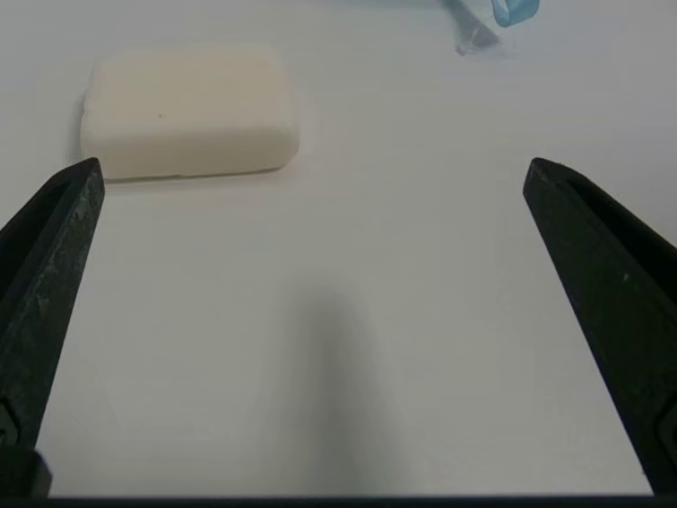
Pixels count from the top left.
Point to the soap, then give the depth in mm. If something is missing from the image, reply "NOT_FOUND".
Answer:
x=191, y=110, 225 millimetres
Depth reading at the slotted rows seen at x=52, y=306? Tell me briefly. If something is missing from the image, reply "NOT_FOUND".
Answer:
NOT_FOUND
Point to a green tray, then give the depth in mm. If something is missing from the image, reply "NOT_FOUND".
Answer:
NOT_FOUND
